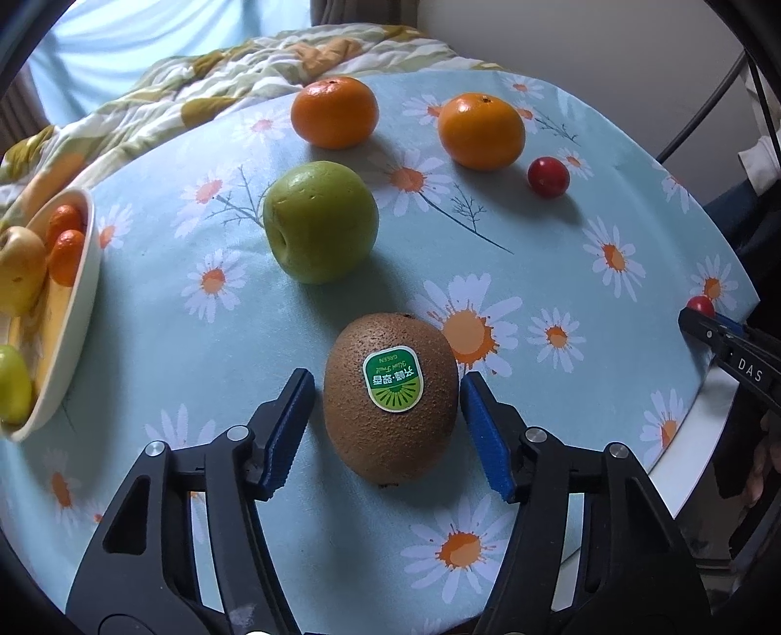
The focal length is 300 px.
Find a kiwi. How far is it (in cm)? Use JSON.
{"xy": [391, 396], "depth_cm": 9.0}
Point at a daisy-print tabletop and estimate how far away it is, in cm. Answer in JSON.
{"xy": [205, 342], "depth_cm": 12.6}
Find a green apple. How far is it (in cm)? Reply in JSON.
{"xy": [320, 222], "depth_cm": 10.7}
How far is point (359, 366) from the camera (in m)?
0.10
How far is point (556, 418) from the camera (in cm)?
12.2
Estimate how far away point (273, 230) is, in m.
0.12
